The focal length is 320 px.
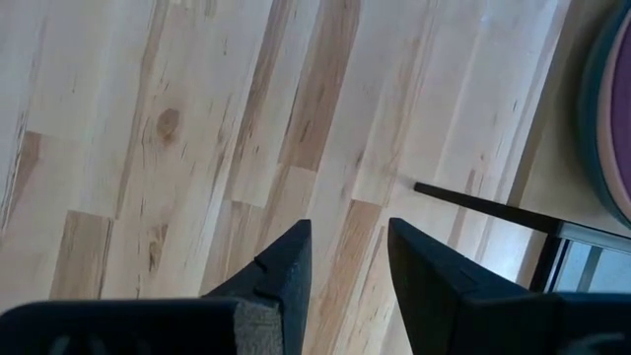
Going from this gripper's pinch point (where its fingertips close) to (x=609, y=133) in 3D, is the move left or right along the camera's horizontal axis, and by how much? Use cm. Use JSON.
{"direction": "right", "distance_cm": 15.2}

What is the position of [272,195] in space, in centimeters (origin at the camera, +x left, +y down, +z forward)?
(5.1, 1.8, 33.3)

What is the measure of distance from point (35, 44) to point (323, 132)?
0.265 m

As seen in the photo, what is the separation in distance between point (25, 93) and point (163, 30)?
0.129 m

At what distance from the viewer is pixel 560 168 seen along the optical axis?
0.220 metres

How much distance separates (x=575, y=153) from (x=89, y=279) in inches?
16.73

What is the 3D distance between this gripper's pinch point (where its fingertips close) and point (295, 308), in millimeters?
44

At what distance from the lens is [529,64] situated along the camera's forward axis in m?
0.376

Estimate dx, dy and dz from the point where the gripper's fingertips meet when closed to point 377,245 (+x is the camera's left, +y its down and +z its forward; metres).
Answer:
(-0.053, 0.058, 0.257)

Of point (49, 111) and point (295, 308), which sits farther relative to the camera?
point (49, 111)

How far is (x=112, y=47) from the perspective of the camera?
11.17 inches

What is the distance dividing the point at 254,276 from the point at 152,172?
0.284m

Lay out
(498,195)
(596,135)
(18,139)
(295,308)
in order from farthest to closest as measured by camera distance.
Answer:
(498,195)
(18,139)
(596,135)
(295,308)

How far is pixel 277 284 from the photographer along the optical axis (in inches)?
2.45

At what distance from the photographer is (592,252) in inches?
16.40

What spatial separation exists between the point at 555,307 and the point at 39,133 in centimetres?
37.4

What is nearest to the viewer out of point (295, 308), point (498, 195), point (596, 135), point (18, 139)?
point (295, 308)

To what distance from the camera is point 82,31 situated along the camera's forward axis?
0.277 metres

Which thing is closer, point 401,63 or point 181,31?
point 181,31

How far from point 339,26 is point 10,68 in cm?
29.5

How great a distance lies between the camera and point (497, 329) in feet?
0.166

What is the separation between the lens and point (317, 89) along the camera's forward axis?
0.328m

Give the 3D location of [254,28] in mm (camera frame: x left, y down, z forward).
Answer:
(64, -145, 307)

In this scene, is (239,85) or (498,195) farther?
(498,195)

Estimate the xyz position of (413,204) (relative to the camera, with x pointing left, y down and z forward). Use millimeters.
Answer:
(-106, 30, 369)

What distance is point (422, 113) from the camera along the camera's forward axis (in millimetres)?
356

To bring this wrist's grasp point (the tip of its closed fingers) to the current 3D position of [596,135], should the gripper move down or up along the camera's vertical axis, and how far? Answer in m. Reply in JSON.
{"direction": "up", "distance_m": 0.044}
